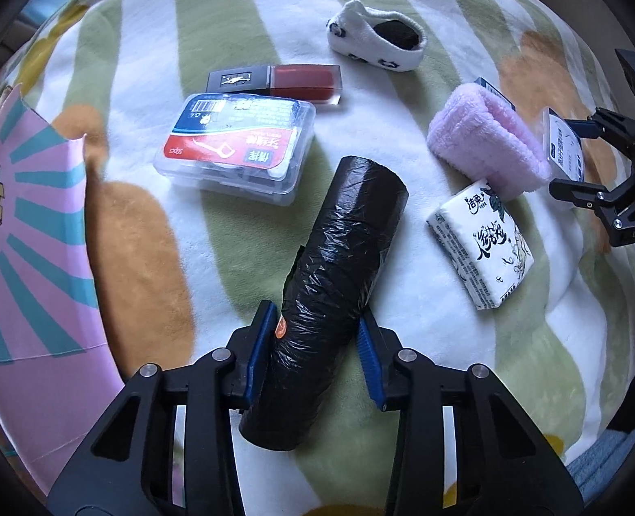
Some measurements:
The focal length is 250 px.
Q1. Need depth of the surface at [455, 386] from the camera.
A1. 6.6 centimeters

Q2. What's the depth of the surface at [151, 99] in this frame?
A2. 11.5 centimeters

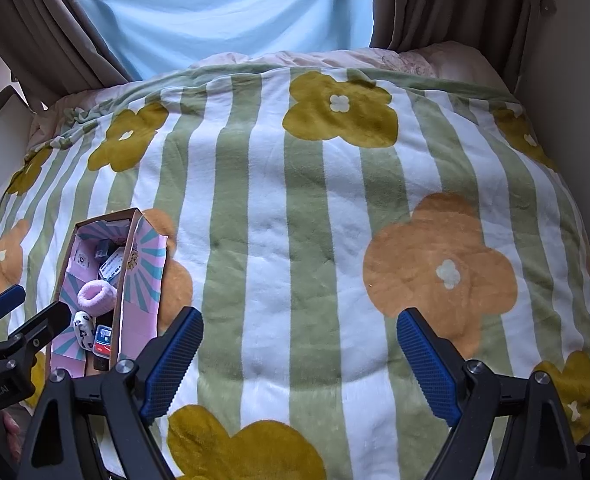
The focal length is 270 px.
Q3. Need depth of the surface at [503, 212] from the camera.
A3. 33.3 centimeters

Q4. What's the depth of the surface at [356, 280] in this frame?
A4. 35.7 centimeters

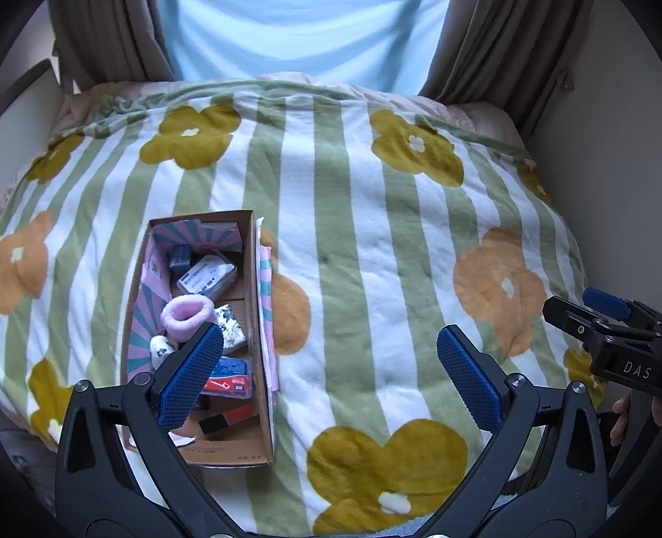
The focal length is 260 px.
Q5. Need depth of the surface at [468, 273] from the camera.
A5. 41.7 centimeters

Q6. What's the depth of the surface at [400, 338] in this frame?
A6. 35.4 centimeters

